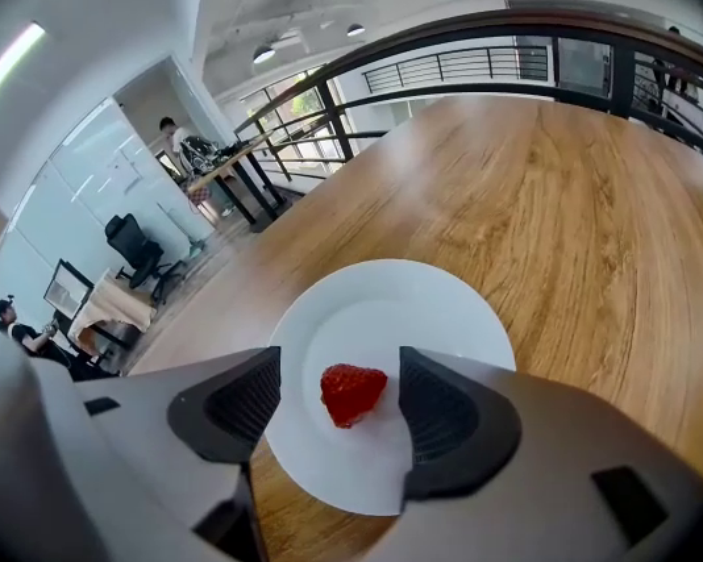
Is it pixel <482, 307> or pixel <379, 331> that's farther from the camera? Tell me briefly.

Pixel <379, 331> is further away.

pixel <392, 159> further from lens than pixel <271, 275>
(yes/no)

yes

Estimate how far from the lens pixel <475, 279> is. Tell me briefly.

Maybe 14.5 centimetres.

